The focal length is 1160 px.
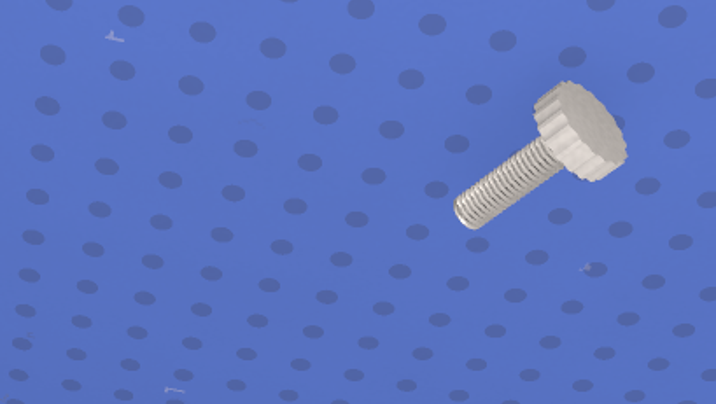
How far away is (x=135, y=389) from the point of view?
19.1 cm

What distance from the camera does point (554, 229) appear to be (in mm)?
160

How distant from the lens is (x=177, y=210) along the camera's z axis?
16.0 centimetres

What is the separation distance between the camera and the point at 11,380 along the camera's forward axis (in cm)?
19.0

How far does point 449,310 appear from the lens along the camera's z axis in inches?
6.81

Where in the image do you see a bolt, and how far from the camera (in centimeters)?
(561, 142), 13.4 centimeters

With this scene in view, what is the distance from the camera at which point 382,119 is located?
14.6 cm

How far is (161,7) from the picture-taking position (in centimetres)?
13.5
